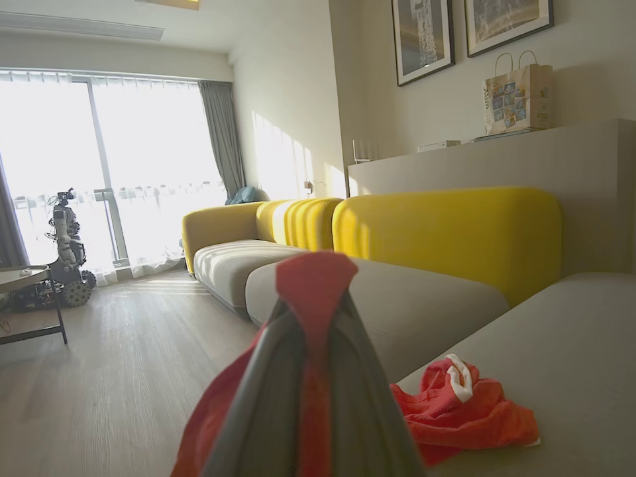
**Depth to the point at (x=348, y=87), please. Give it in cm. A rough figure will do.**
Around 240 cm.

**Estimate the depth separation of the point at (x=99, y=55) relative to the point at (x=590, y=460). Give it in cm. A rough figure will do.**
Around 284 cm.

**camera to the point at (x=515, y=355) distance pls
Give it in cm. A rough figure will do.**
Around 64 cm.

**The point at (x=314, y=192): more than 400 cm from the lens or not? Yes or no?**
No.

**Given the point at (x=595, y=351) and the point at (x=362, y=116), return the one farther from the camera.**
The point at (x=362, y=116).

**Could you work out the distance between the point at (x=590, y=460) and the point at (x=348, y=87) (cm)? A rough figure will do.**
Around 246 cm.

